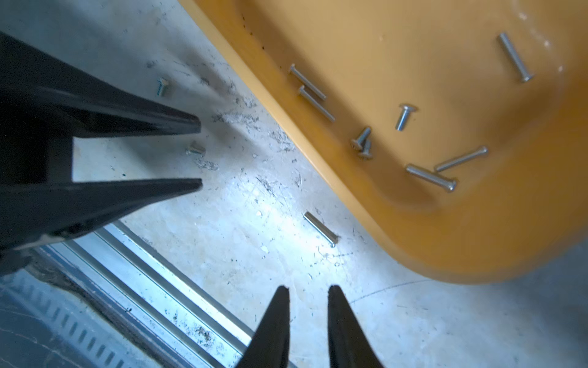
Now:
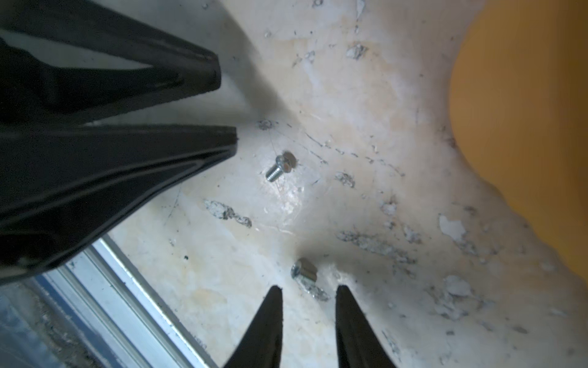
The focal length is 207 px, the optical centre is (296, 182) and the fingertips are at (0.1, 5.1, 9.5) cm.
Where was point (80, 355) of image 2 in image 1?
[60, 278]
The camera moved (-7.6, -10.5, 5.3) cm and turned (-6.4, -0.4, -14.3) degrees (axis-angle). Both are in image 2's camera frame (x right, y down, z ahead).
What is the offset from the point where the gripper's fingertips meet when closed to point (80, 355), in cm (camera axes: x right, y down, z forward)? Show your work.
Same point in image 1: (60, 278)
Lens distortion: small
With the camera's turn undone = (60, 278) rotated by (6.4, 0.4, 14.3) degrees = (57, 193)
Shift in y = 193 − 355 = -162 px
Pixels from centre = 193 − 182 = 11 px
Depth = (focal length × move down − pixels from centre × move ahead) / shift = (207 × (-10.5) − 11 × 5.3) / (-162) = (-2173.5 − 58.3) / (-162) = -2231.8 / (-162) = 13.8 cm
Right of the camera ≈ -14.6 cm
Down from the camera ≈ 10.8 cm
From the fingertips = (right, down, depth) − fingertips = (-14.6, 10.8, 13.8) − (0.1, 5.1, 9.5) = (-14.7, 5.7, 4.3) cm
Would closing now pinch that exact spot? no
